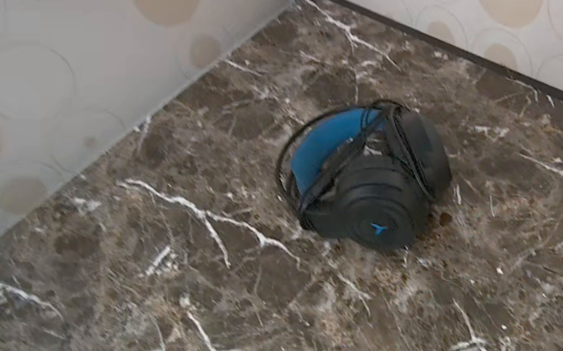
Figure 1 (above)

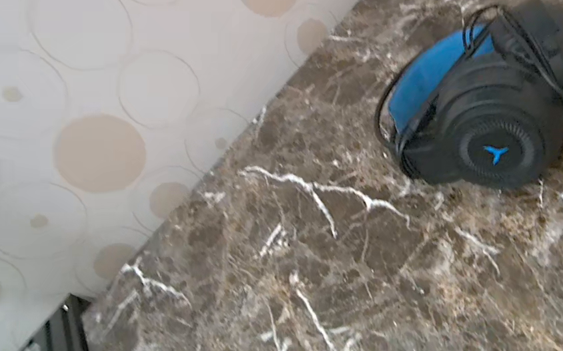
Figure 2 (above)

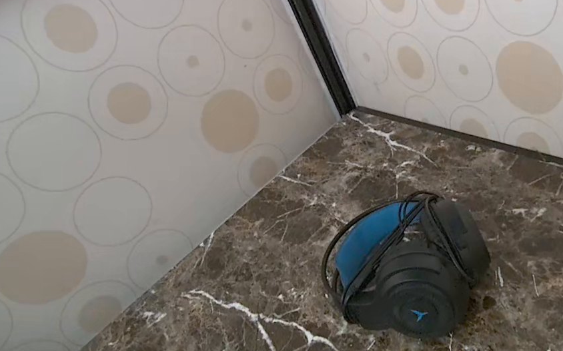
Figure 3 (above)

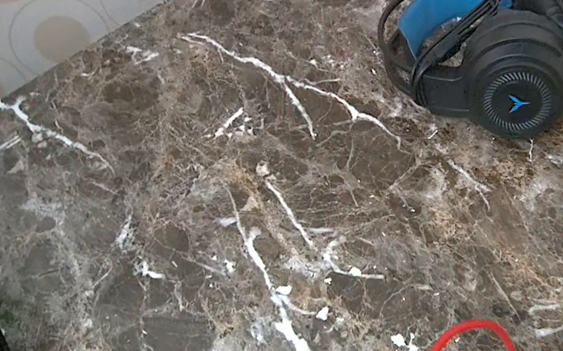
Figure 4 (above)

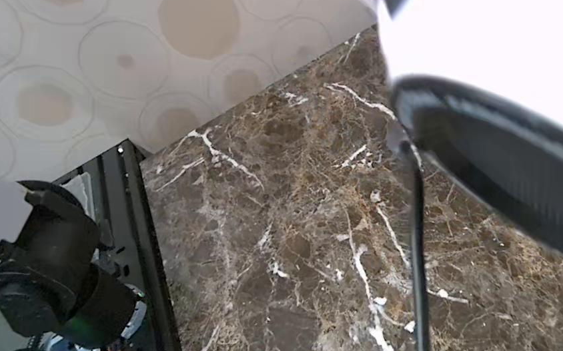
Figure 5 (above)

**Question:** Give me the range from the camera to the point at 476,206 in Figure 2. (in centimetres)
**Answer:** ~35.5 cm

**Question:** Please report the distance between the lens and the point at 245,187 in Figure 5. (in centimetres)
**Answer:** ~58.7 cm

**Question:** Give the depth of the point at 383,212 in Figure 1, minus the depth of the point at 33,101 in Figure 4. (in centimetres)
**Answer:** -16.4 cm

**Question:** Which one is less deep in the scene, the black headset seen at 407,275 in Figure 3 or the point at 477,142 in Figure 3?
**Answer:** the black headset seen at 407,275 in Figure 3

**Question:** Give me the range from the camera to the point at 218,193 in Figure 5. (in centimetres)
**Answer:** ~60.1 cm

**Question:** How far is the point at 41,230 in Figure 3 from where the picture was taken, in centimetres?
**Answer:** ~76.4 cm

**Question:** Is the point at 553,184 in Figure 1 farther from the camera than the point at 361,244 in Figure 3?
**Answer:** no

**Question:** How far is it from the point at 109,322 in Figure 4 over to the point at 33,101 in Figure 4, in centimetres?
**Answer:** ~28.7 cm

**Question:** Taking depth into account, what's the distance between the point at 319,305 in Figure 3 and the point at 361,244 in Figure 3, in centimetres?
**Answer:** ~9.0 cm

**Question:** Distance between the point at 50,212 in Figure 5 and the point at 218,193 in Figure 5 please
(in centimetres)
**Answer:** ~19.7 cm

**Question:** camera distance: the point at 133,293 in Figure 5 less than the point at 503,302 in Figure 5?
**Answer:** no

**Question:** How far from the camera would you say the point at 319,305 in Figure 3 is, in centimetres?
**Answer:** ~58.3 cm

